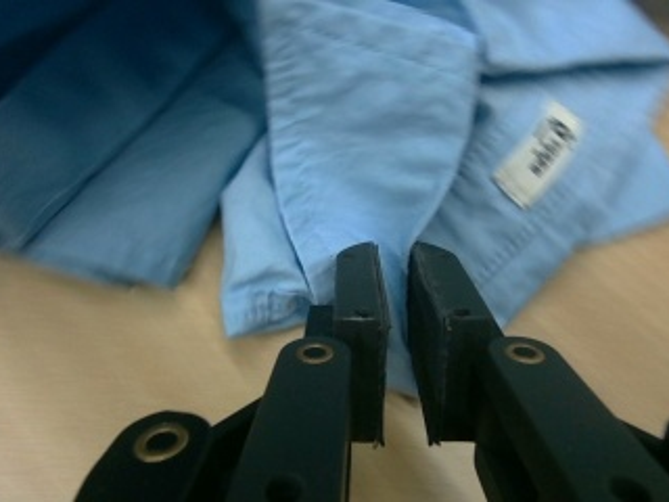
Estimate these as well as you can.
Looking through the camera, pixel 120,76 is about 0.131 m away.
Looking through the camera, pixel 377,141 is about 0.116 m away.
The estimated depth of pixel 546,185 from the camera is 0.118 m.
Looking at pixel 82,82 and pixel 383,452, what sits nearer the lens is pixel 383,452.
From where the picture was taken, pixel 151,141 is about 0.123 m away.
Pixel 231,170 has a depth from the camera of 0.119 m.
